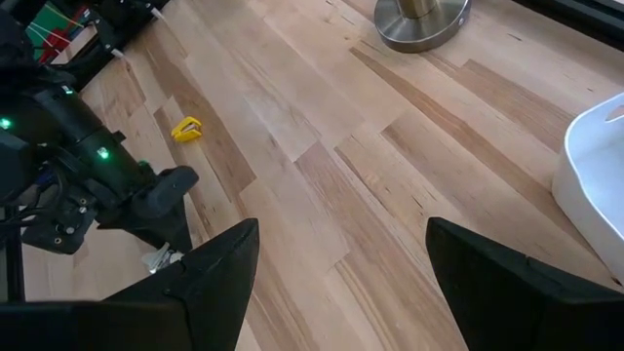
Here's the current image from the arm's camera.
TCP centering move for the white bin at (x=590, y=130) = Right: 6.5 inches, then up: 0.5 inches.
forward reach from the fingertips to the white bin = 4.0 inches.
